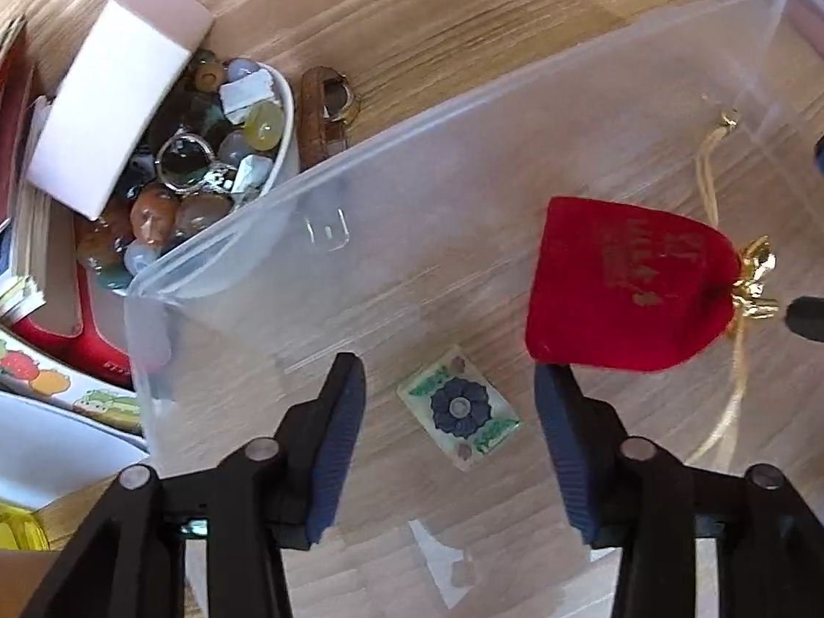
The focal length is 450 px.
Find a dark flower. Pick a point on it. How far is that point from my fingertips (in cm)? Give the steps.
Where the fingertips would meet: pixel (450, 368), depth ≈ 13.1 cm
Dark flower: pixel (461, 409), depth ≈ 13.4 cm
Ahead = object depth - fingertip depth = 13.4 - 13.1 = 0.3 cm
Right of the fingertips ≈ 0.3 cm
Down from the fingertips ≈ 1.4 cm
Distance = sqrt(ahead^2 + right^2 + down^2) = sqrt(0.3^2 + 0.3^2 + 1.4^2) = 1.5 cm
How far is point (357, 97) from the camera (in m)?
0.218
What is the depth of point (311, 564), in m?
0.131
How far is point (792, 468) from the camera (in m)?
0.114
